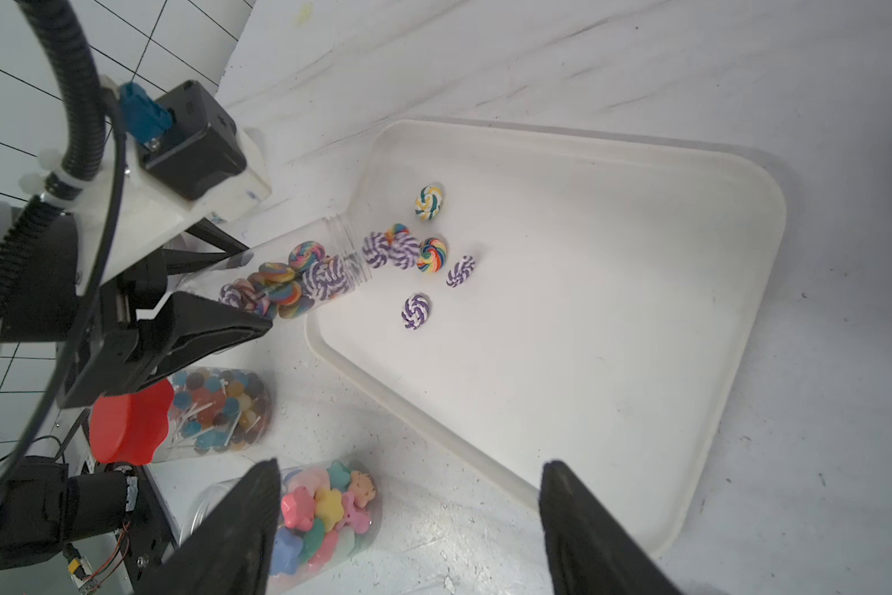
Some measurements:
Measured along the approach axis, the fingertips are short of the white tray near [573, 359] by 131 millimeters.
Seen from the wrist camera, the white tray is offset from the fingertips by 104 millimeters to the right.
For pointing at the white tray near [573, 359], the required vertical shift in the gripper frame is down.
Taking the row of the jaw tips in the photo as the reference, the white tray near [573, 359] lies above it.
